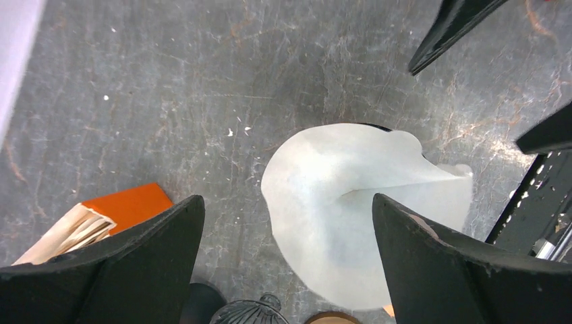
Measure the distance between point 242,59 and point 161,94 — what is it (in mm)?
129

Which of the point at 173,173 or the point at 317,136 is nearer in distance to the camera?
the point at 317,136

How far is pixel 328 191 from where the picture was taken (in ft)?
0.599

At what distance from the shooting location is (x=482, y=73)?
339mm

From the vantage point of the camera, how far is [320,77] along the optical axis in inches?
14.69

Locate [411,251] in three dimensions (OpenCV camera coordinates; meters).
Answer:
(0.042, 0.031, 0.101)

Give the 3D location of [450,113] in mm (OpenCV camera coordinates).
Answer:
(192, -60, 349)

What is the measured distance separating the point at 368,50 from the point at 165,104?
286 mm

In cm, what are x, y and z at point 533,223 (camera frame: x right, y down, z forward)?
(28.7, 7.1, 34.2)

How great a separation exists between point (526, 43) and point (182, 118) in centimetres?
43.6

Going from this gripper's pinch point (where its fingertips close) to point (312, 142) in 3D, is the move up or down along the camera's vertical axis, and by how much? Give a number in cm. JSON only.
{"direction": "up", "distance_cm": 3.0}

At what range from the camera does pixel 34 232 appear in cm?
47.6

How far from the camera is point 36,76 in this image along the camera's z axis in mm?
451

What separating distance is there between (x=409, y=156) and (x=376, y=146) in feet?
0.059

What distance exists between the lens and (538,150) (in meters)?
0.164

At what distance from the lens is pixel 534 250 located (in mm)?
343

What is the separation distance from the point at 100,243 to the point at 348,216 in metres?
0.135

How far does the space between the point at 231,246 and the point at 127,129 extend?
0.231 meters

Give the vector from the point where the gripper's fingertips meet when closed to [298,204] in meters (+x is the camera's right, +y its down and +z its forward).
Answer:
(0.007, 0.007, 0.028)

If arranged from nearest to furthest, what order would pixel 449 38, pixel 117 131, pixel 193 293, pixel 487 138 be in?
1. pixel 449 38
2. pixel 487 138
3. pixel 193 293
4. pixel 117 131

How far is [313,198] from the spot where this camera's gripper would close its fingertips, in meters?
0.035

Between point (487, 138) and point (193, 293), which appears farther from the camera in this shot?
point (193, 293)

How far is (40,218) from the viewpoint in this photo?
472 millimetres

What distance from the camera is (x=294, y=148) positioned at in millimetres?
172

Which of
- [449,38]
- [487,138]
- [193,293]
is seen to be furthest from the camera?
[193,293]

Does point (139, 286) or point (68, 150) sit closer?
point (139, 286)

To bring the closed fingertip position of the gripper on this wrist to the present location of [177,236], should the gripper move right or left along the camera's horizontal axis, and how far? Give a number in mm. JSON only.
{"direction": "left", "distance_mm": 42}
